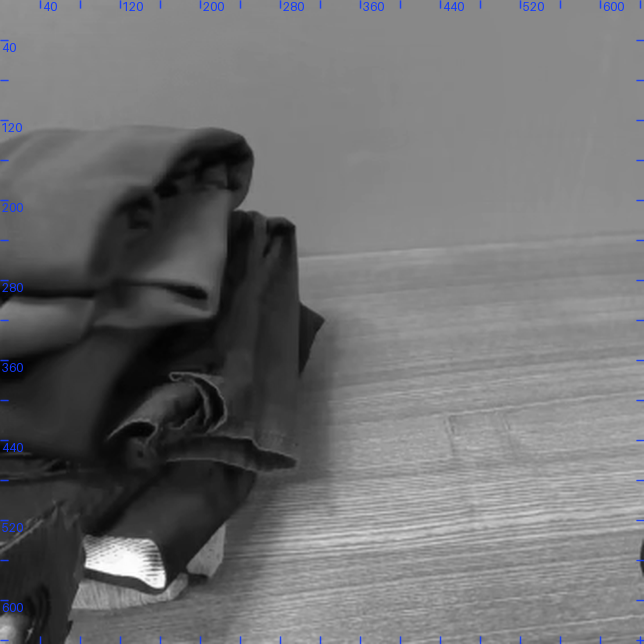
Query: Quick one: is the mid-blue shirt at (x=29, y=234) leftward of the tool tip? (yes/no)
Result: yes
